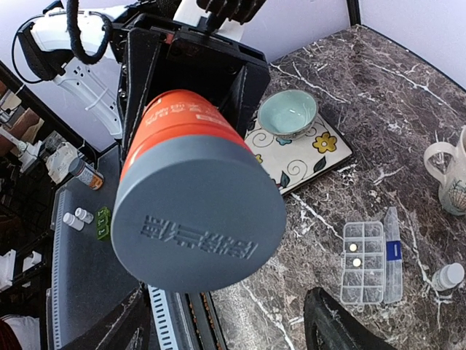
From the camera's view, the hand is located, with respect to the pale green bowl at (287, 114), on the left.
The correct sideways move for the gripper to line up with the floral tile is to the right.
